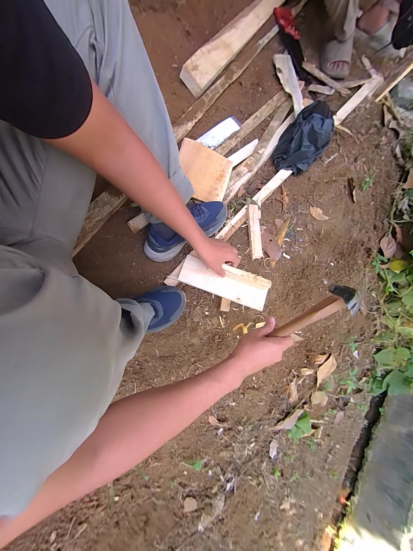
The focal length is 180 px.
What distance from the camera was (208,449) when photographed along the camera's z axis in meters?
0.616

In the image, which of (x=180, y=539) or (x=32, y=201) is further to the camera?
(x=180, y=539)

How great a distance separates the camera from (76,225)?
424 mm

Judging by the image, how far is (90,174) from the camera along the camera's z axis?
399mm

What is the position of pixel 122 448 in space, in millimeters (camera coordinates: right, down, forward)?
(-105, 216, 228)

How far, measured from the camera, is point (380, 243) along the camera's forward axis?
73.7cm

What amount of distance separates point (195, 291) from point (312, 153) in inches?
24.75

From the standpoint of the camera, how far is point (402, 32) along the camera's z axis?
1.831 feet

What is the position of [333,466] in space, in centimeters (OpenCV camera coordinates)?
(127.7, 192.6, 183.4)

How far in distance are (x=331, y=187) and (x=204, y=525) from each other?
1.369m

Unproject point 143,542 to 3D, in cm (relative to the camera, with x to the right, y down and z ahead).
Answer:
(-18.2, 76.8, 52.6)

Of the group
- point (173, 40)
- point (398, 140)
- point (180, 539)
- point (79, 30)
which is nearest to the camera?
point (79, 30)

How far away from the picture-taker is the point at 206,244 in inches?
17.38

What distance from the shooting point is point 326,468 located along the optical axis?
1.771 metres

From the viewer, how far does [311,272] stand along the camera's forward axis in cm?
63.5

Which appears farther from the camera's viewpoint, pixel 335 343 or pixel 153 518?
pixel 335 343

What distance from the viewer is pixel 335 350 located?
79.5 cm

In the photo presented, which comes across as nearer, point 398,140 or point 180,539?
point 180,539

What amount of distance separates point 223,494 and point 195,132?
1.371 meters

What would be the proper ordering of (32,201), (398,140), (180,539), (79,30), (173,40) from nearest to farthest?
(79,30), (32,201), (180,539), (173,40), (398,140)

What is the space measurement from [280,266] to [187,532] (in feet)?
3.255

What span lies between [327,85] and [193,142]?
2.475ft

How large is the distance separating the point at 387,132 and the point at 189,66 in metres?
0.865
